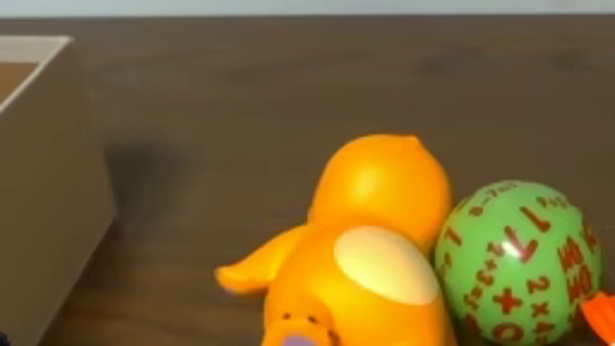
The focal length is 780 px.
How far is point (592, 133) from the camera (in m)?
0.459
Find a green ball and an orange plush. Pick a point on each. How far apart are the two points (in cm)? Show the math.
Green ball: at (520, 265), depth ≈ 28.1 cm
Orange plush: at (361, 306), depth ≈ 24.4 cm
Offset across the image ≈ 5.7 cm
Depth offset = 28.1 - 24.4 = 3.7 cm
Total distance = √(offset across the image² + depth offset²) = √(5.7² + 3.7²) = 6.8 cm
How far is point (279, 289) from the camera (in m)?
0.262
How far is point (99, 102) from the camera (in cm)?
51.4
